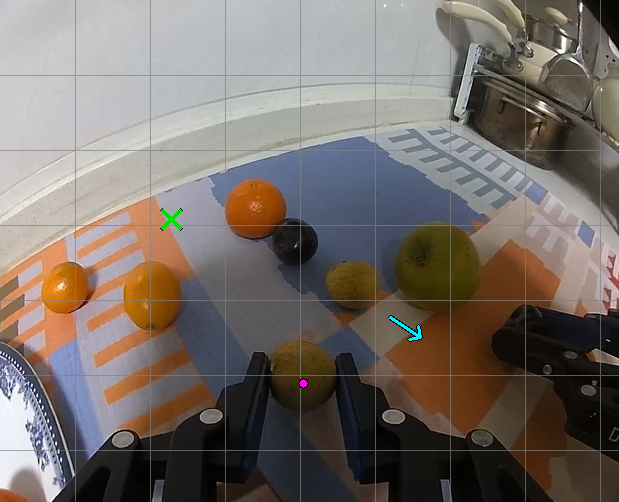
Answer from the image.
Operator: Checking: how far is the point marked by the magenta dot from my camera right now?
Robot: Around 9.5 cm.
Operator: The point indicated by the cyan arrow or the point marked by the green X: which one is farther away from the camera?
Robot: The point marked by the green X.
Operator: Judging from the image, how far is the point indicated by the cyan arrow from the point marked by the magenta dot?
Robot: Around 8.1 cm.
